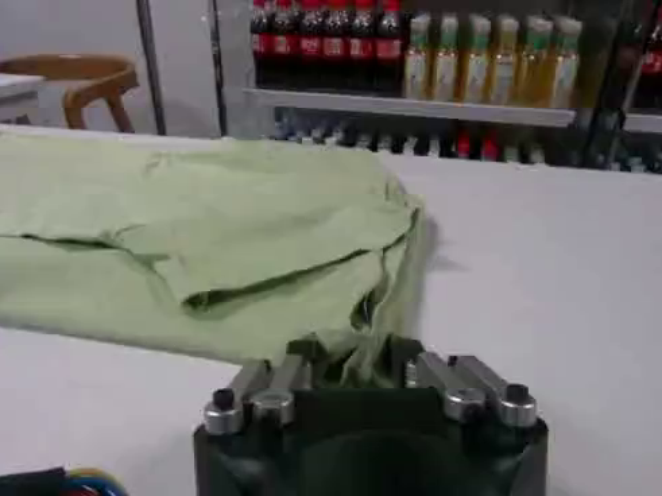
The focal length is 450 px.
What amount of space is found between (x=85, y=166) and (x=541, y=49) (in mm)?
1059

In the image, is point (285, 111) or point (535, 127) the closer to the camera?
point (535, 127)

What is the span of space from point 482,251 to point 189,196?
257mm

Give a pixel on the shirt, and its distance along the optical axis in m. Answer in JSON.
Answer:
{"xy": [179, 216], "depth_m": 0.361}

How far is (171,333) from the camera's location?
0.794ft

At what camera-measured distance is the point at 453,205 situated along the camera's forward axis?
1.319 feet

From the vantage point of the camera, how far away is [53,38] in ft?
6.503

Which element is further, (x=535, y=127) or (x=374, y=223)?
(x=535, y=127)

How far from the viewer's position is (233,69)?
125.9 cm

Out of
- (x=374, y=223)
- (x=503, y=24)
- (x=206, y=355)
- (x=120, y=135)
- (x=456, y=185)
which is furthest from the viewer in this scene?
(x=503, y=24)

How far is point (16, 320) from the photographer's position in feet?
0.835

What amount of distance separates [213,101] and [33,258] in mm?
1771

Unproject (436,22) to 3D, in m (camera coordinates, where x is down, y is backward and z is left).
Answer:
(-0.584, -1.153, -0.273)

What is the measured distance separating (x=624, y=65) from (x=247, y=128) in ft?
3.257

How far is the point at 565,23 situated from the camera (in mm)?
1055

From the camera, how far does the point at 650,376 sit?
0.216 metres

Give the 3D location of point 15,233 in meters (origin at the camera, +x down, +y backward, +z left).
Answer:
(-0.011, -0.341, 0.238)

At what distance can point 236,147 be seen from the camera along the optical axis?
0.541 meters
